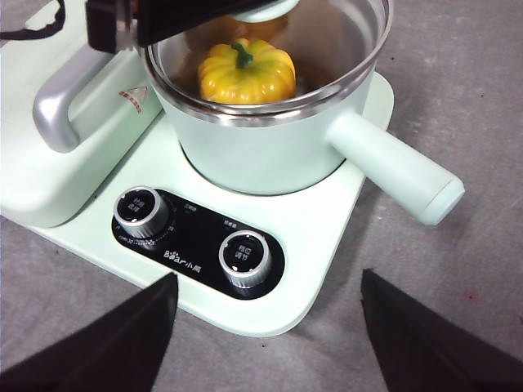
Edge to edge, the handle at x=422, y=187 spans 1.1 inches.
Based on the photo, the length of the handle at x=422, y=187 is estimated at 3.3 inches.
